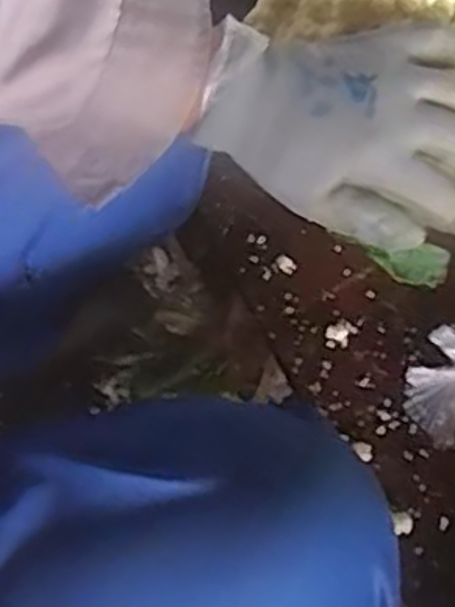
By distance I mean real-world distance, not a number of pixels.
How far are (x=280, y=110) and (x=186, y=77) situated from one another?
0.051 metres

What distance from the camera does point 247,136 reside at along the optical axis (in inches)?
18.02

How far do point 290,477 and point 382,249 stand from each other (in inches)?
5.89

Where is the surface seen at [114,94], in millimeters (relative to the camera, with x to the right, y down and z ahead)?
(-56, -104, 430)

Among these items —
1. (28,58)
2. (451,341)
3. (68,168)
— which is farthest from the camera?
(451,341)

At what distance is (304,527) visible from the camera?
40.2 centimetres

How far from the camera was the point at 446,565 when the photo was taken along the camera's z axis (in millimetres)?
518

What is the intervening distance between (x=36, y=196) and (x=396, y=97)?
19.1cm

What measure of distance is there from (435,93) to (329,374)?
0.184m

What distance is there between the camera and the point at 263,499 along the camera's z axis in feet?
1.332

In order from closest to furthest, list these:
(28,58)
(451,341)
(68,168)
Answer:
(28,58) < (68,168) < (451,341)

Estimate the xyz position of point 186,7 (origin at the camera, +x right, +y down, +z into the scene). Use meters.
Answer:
(-0.021, -0.150, 0.441)

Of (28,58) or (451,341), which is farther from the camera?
(451,341)

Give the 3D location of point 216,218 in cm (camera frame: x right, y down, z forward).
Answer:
(-0.8, -5.7, 58.4)

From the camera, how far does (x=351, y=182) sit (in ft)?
1.501

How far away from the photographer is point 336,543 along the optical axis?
40.3cm

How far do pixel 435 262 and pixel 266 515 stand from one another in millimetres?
190

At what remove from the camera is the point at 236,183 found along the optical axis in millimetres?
581

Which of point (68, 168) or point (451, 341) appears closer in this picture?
point (68, 168)

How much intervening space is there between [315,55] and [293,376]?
0.197m

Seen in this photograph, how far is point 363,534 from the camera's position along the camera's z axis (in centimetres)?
40.7

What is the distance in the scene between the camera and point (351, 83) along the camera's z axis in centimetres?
44.8
